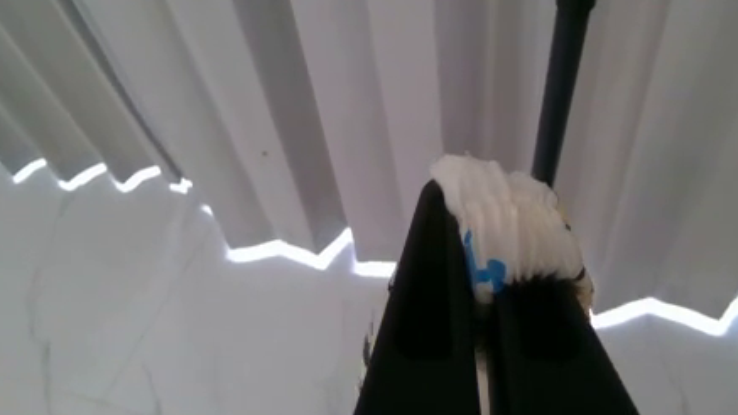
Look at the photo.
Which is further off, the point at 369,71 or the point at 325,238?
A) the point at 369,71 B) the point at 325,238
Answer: B) the point at 325,238
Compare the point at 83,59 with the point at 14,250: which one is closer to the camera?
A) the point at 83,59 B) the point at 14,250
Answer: A) the point at 83,59
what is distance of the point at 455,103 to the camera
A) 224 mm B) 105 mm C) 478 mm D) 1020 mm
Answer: D) 1020 mm
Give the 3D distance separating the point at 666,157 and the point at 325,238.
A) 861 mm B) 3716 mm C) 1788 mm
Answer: A) 861 mm
